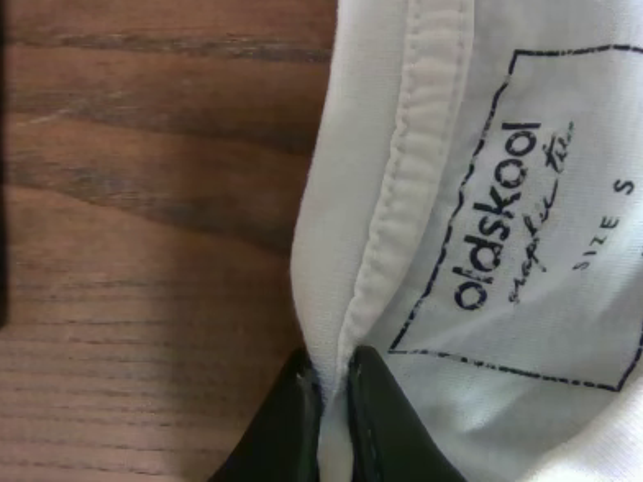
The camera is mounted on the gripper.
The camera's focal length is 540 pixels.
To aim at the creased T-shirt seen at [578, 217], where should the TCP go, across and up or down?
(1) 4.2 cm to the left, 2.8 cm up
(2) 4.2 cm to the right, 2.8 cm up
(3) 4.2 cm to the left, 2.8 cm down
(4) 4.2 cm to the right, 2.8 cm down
(2) 4.2 cm to the right, 2.8 cm up
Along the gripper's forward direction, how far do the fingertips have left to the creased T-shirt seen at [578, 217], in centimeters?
0.8 cm.
